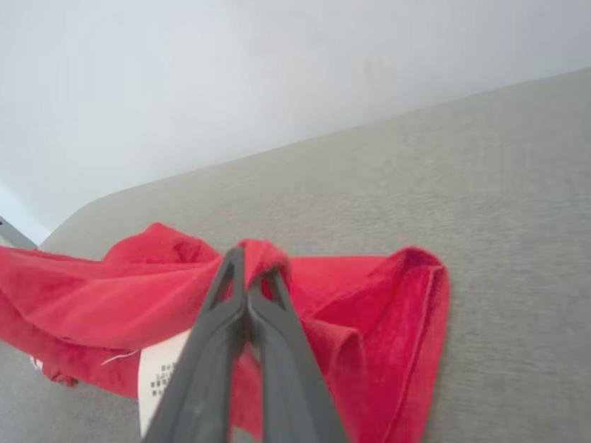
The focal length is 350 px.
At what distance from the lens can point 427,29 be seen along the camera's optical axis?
430 mm

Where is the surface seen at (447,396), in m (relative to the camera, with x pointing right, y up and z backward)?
(0.078, -0.090, -0.178)

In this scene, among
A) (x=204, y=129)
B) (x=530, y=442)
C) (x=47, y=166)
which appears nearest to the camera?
(x=530, y=442)

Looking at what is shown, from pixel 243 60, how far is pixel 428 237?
1.253 feet

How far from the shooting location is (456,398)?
176 millimetres

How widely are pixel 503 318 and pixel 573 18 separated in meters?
0.367

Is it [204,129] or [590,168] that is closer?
[590,168]

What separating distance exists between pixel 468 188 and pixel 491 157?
4.3 centimetres

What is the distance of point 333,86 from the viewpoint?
49.8cm

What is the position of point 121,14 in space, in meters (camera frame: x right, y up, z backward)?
(-0.260, 0.309, -0.511)

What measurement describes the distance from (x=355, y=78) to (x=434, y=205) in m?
0.265

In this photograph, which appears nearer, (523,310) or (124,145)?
(523,310)

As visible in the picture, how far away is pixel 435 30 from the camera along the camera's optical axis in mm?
428

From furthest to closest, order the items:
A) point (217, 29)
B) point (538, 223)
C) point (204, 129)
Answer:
point (204, 129) → point (217, 29) → point (538, 223)

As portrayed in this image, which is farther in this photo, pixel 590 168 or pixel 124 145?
pixel 124 145

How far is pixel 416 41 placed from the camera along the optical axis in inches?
17.35

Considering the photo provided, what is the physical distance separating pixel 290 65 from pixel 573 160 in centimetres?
35.0

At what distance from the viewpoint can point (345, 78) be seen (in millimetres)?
488

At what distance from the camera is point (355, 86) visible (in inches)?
19.32

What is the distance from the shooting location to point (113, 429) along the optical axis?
0.234 meters

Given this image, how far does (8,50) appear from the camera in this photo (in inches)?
23.76

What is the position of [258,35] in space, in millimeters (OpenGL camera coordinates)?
(-51, 250, -481)

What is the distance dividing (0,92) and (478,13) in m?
0.859
